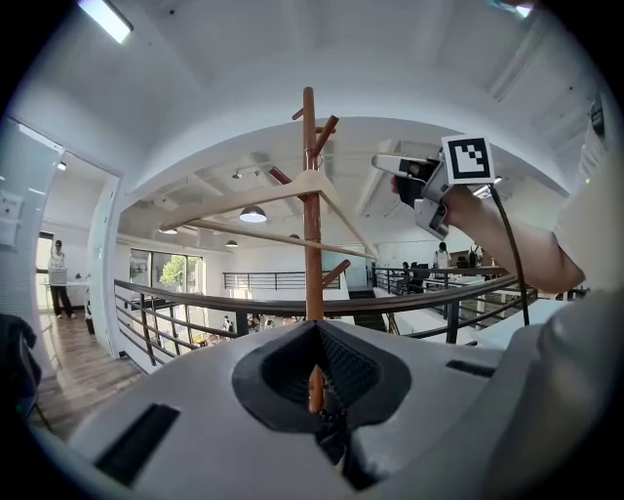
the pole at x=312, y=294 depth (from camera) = 1 foot
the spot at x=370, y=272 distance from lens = 19 feet
